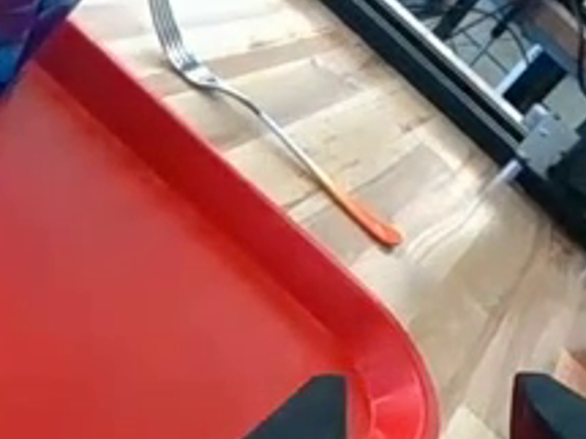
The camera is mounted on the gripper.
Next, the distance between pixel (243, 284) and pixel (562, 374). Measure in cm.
Close to 23.8 cm.
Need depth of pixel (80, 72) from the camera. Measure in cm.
It's 42.4 cm away.
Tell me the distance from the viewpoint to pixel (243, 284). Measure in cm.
Its depth is about 39.7 cm.
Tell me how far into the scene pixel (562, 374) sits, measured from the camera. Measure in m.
It's about 0.529 m away.
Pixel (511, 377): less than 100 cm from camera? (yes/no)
Yes.
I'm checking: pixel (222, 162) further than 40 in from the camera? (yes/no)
No.
